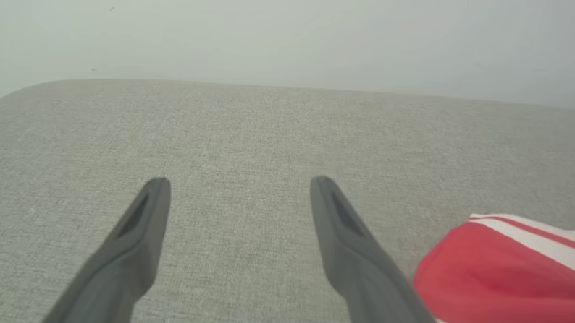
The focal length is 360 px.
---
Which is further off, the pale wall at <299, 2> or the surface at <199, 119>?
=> the pale wall at <299, 2>
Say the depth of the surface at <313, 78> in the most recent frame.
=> 62.7 centimetres
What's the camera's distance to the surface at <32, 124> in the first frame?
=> 32.8 centimetres
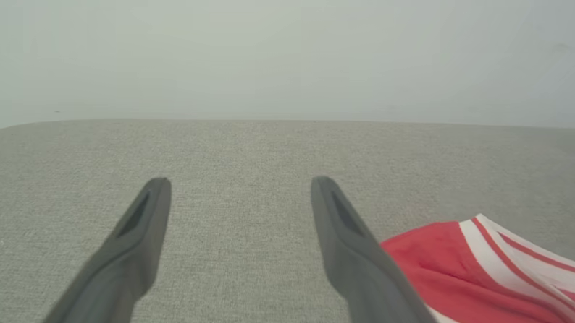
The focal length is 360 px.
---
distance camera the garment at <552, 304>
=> 19.6 centimetres
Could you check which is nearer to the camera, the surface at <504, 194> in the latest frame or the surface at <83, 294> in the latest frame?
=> the surface at <83, 294> in the latest frame
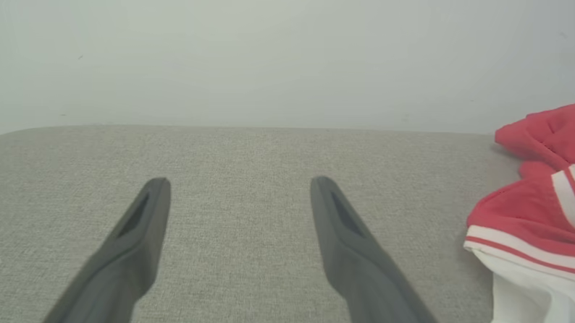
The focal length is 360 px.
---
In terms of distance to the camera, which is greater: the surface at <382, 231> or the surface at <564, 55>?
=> the surface at <564, 55>
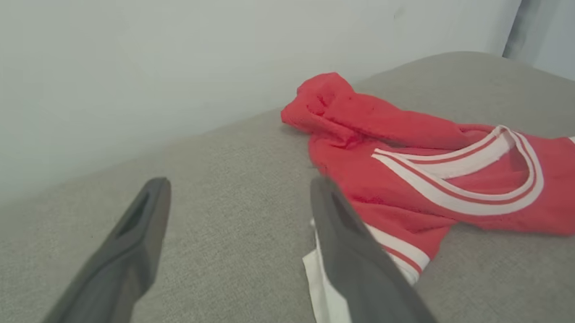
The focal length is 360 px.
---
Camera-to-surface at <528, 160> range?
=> 32.6 centimetres
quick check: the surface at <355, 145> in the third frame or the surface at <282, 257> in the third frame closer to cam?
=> the surface at <282, 257> in the third frame
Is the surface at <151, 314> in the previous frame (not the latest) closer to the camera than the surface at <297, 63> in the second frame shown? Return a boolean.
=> true
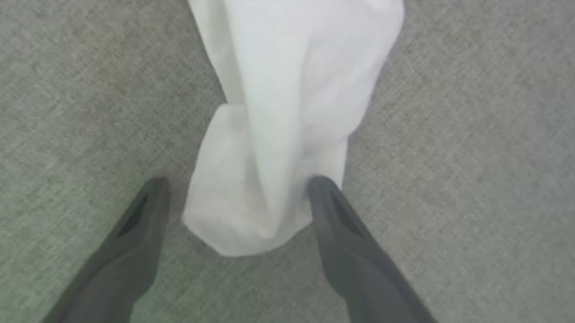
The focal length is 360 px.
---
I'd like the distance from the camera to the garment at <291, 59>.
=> 8.6 centimetres
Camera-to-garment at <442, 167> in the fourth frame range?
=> 32.5 centimetres
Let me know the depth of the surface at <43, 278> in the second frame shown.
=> 22.7 centimetres
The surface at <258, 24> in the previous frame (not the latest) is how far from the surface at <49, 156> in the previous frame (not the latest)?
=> 40.7 centimetres
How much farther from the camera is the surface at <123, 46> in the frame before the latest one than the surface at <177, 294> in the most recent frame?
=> 40.5 centimetres
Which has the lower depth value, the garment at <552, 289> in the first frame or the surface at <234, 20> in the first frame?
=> the garment at <552, 289> in the first frame
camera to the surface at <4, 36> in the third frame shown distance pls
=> 56.5 centimetres
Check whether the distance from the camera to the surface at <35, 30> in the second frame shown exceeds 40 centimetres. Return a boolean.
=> true
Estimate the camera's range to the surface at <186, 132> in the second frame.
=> 43.8 centimetres
